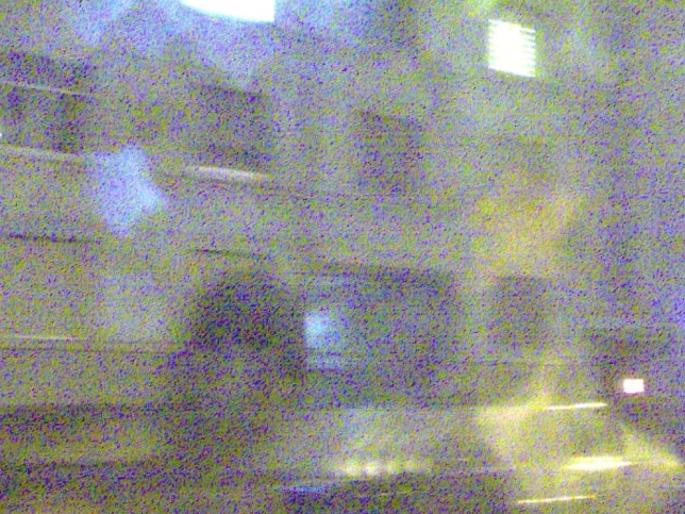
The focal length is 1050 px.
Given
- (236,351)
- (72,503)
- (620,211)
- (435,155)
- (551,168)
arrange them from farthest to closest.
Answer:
(620,211), (551,168), (435,155), (236,351), (72,503)

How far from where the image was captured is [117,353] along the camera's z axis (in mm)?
18479

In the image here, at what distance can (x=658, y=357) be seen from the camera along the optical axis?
85.2 feet

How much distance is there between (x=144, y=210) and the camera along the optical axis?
62.5 ft

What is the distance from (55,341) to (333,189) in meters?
6.35

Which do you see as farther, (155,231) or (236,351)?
(155,231)

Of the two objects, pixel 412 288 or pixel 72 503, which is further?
pixel 412 288

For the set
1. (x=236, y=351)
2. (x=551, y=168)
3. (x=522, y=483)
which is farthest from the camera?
(x=551, y=168)

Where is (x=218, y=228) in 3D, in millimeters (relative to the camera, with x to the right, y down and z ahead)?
(-2334, -502, 19777)

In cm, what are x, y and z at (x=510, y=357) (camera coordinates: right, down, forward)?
(372, 214, 2323)

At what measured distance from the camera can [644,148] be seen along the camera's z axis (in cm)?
2644

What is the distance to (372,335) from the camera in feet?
82.3

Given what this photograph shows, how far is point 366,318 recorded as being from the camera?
2535 cm

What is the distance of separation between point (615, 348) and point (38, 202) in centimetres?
1467

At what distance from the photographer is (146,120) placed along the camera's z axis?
1924 centimetres

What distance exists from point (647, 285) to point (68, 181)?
48.1 ft

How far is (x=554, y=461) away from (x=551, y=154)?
18959 mm

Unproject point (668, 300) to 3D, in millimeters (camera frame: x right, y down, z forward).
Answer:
(8102, 1052, 26209)

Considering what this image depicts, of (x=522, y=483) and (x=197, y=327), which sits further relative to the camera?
(x=197, y=327)

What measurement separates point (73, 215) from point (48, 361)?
2482mm

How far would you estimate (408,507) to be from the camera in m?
5.51

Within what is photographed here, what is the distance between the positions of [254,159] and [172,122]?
1809 millimetres

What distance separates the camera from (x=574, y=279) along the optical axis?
967 inches
